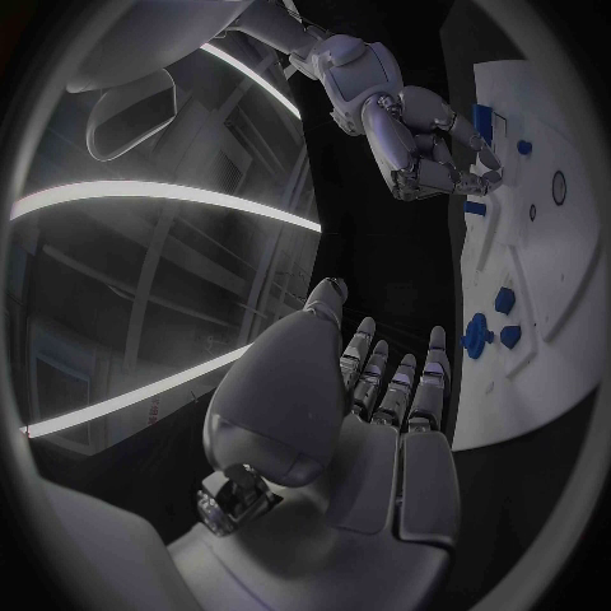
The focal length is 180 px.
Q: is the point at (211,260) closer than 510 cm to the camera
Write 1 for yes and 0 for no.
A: 1
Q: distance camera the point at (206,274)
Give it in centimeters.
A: 239 cm
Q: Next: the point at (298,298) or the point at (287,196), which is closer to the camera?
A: the point at (287,196)
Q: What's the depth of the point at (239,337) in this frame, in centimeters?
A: 319 cm
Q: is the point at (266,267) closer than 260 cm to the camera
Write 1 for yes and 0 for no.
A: 0
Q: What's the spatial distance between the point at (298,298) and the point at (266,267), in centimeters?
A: 109 cm
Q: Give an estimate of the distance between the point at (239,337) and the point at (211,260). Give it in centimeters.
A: 131 cm
